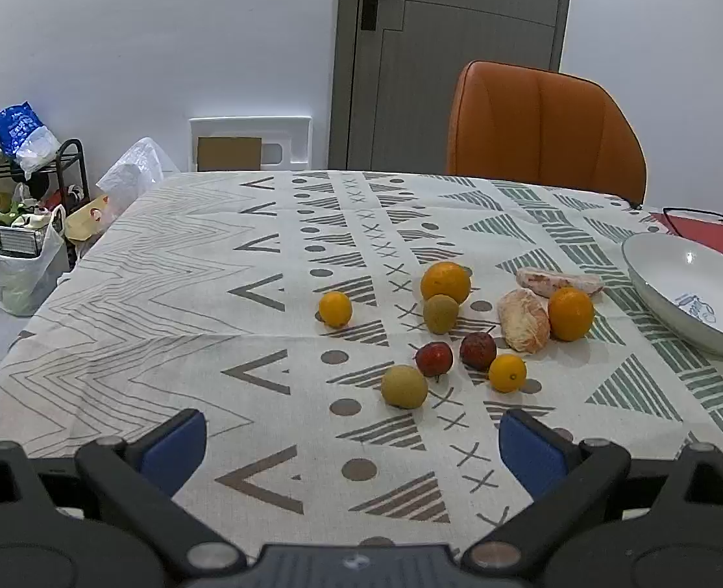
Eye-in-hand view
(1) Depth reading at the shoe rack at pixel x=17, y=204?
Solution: Around 58.9 inches
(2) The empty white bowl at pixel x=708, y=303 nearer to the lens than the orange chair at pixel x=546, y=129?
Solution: Yep
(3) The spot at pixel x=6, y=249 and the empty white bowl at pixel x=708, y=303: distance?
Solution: Around 76.7 inches
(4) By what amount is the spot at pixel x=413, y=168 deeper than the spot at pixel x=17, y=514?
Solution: Around 72.0 inches
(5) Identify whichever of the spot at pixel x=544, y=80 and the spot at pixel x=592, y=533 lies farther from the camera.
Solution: The spot at pixel x=544, y=80
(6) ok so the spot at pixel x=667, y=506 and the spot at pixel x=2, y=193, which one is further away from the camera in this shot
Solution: The spot at pixel x=2, y=193
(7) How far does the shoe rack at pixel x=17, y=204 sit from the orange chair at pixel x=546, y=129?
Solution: Around 71.2 inches
